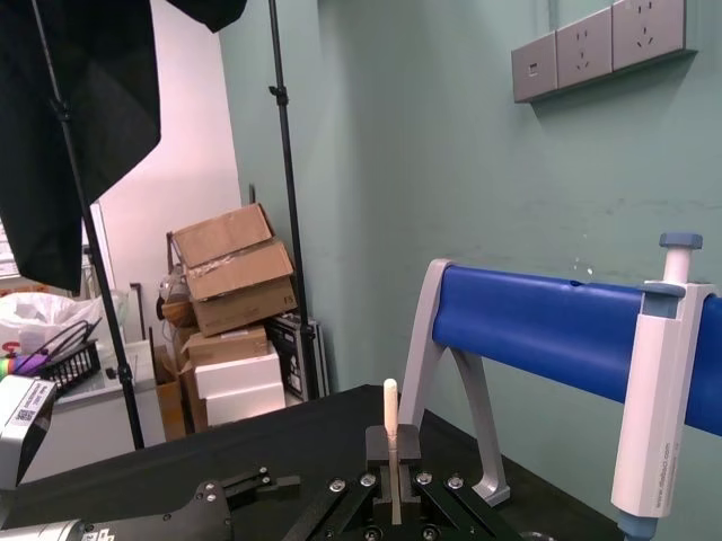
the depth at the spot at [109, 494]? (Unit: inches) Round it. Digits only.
22
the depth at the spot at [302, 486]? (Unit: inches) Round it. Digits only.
21
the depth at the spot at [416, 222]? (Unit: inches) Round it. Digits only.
44
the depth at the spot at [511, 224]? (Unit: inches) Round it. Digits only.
34
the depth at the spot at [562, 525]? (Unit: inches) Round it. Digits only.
17
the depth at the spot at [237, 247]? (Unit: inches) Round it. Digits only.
69
